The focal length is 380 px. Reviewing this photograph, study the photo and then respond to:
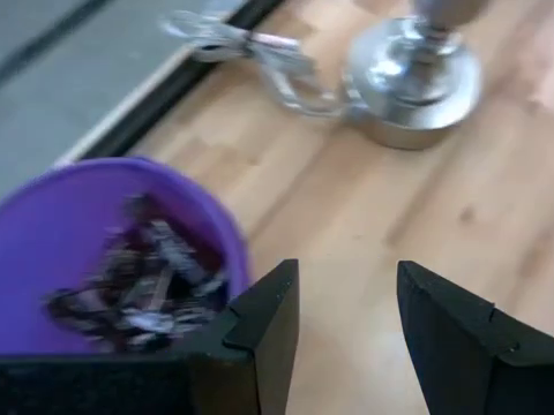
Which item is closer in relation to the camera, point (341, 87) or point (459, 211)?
point (459, 211)

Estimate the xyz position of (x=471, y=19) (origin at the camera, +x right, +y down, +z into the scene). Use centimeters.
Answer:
(13.6, -13.2, 24.7)

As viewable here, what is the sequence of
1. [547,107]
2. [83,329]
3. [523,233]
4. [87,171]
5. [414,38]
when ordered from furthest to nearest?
1. [547,107]
2. [523,233]
3. [414,38]
4. [83,329]
5. [87,171]

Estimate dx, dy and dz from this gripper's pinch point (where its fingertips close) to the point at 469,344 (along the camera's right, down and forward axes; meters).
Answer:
(0.013, 0.004, -0.045)

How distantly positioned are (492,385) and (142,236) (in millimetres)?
243

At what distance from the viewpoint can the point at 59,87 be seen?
54.72 inches

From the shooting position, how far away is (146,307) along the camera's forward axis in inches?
10.06

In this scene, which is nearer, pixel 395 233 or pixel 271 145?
pixel 395 233

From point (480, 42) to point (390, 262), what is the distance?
0.868ft

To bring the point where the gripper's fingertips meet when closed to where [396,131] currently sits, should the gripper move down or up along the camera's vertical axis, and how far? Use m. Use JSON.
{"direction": "up", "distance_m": 0.087}

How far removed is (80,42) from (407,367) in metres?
1.609

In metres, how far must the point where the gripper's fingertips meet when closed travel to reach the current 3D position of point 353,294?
0.205

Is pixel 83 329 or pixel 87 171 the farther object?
pixel 83 329

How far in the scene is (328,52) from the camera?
14.93 inches

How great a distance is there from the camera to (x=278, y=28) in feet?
1.281

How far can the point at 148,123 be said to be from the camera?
0.353 meters

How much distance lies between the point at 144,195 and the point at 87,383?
0.215 meters

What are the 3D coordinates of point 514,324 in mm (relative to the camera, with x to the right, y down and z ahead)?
(44, 22, 64)

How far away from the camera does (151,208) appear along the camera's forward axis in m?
0.247

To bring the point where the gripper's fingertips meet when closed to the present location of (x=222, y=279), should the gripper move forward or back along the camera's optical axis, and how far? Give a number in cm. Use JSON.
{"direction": "forward", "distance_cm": 14.9}

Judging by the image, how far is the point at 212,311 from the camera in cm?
25.0

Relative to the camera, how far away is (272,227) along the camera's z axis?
32.3 centimetres

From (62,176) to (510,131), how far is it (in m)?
0.373

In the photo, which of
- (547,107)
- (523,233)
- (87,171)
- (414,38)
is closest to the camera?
(87,171)

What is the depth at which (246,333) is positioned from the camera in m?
0.065

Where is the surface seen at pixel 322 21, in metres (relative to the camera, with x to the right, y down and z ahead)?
(0.049, -0.197, 0.392)

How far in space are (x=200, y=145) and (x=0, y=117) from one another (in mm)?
1349
